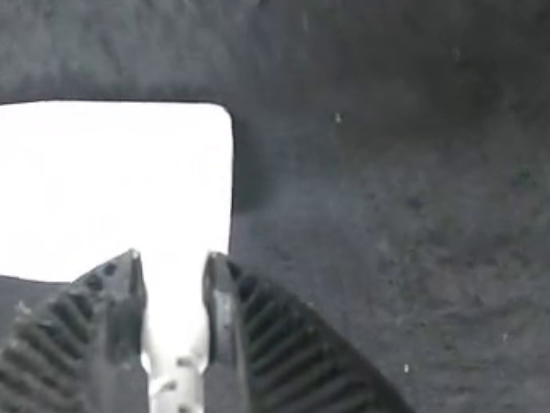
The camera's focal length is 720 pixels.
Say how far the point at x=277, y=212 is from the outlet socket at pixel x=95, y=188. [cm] About 3.9 cm.
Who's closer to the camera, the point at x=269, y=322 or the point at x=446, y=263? The point at x=269, y=322.
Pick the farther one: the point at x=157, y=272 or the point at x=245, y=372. The point at x=157, y=272.
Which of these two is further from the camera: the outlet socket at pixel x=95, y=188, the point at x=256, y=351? The outlet socket at pixel x=95, y=188.
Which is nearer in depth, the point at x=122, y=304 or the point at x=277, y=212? The point at x=122, y=304.
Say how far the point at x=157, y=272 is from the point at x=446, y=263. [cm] About 6.7 cm.
